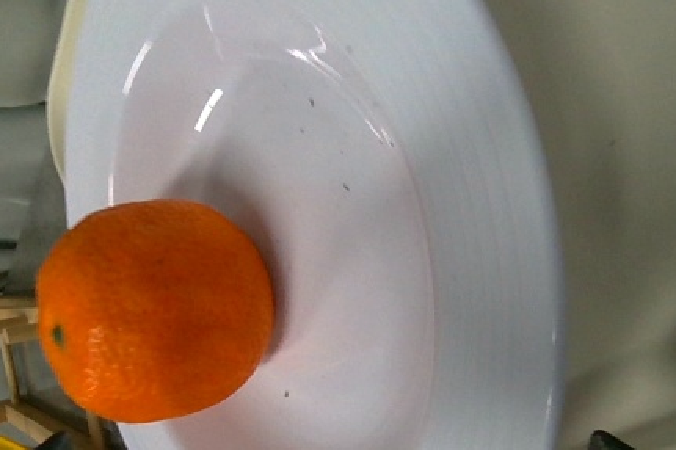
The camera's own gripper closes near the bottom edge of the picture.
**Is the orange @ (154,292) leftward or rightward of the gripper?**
left

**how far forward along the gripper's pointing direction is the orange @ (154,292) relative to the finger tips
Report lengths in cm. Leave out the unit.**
8.4

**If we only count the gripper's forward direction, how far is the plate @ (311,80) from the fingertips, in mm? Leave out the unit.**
110

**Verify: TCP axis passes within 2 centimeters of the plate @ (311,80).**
No.

